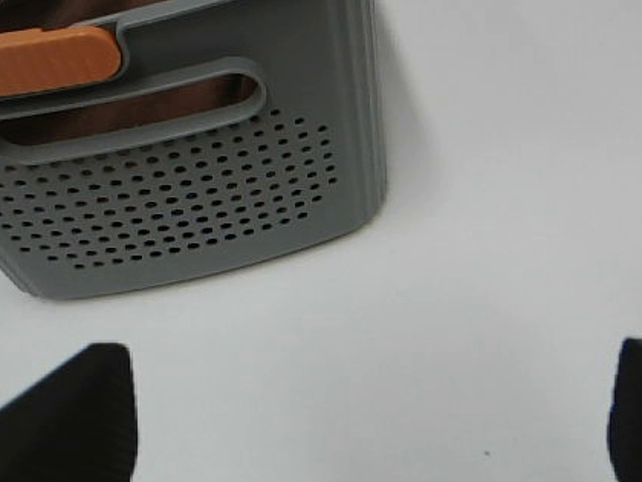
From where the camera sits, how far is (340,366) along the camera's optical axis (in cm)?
40.3

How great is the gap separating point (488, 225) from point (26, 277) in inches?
10.26

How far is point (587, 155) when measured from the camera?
46.5 centimetres

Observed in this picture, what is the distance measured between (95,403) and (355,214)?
33.4 centimetres

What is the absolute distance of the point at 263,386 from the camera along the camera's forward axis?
40.3 centimetres

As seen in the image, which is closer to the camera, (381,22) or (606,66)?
(606,66)

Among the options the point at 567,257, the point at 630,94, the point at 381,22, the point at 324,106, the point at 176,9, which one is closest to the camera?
the point at 176,9

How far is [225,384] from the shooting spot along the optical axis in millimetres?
407

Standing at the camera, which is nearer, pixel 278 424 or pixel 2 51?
pixel 2 51

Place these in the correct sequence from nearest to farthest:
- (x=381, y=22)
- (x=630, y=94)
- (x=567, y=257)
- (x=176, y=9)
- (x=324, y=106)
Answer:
(x=176, y=9)
(x=324, y=106)
(x=567, y=257)
(x=630, y=94)
(x=381, y=22)

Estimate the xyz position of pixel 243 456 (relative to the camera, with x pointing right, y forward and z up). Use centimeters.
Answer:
(-3.7, 38.2, -10.5)

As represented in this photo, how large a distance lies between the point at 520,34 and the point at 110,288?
337mm

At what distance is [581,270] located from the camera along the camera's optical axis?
0.416 m

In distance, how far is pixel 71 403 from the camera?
0.327ft

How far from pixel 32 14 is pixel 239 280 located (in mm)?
191

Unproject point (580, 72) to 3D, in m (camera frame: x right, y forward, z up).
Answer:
(0.180, 0.511, 0.117)

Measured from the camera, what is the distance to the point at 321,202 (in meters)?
0.413

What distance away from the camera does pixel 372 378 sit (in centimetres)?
39.6

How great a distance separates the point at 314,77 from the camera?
0.340 m

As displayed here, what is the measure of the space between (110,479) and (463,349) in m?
0.304

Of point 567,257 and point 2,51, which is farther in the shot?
point 567,257

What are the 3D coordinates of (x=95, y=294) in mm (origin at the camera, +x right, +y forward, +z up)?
(-127, 443, -30)

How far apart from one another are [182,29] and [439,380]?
0.701 feet
